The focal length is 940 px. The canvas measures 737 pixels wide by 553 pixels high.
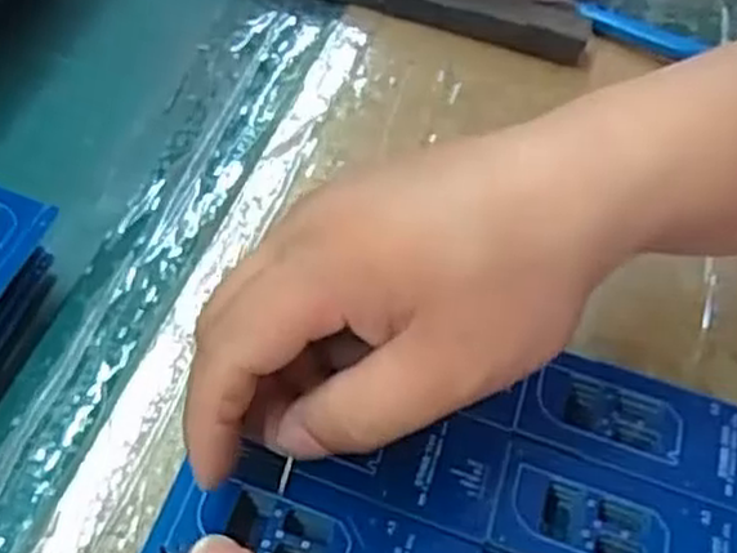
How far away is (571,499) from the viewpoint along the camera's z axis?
31.5 cm

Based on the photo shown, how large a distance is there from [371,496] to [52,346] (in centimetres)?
13.2

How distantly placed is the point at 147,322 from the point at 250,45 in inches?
6.65

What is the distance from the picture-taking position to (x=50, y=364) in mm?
338

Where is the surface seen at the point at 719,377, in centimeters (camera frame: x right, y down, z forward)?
(12.8, 3.7, 37.6)

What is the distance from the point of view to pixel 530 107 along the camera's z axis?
1.492 feet

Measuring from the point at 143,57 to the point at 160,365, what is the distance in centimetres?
17.7

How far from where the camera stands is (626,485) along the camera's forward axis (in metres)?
0.321

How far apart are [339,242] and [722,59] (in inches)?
5.21

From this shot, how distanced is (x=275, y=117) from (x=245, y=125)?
14 millimetres

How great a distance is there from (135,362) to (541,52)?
0.251 metres

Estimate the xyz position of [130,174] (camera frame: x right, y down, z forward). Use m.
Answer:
(-0.104, -0.044, 0.399)

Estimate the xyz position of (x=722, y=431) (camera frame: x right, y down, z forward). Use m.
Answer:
(0.116, 0.051, 0.338)

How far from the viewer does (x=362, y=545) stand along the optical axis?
0.959ft

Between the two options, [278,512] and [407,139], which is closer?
[278,512]

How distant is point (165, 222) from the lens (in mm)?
383

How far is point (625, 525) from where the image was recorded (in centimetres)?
31.3

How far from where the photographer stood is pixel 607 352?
0.373 m

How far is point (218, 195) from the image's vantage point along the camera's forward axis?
39.6cm
